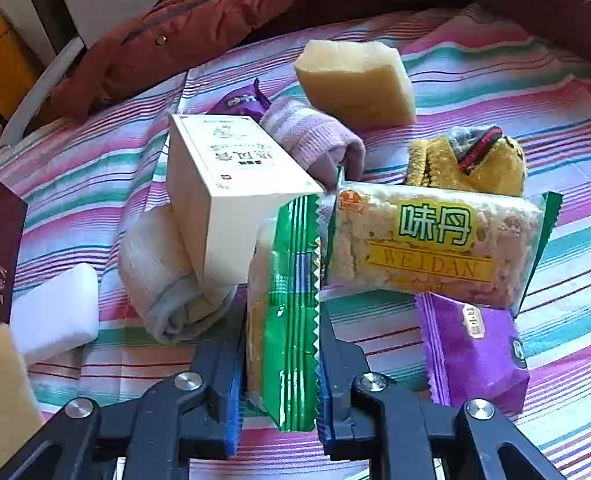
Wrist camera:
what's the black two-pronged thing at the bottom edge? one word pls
gripper
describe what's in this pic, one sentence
A black gripper is at a green-edged snack packet on a striped cloth, with a white carton, a WEDAN packet, purple packets, rolled fabric items and pale blocks around it.
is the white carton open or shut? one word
shut
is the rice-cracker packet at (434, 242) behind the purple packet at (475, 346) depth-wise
Yes
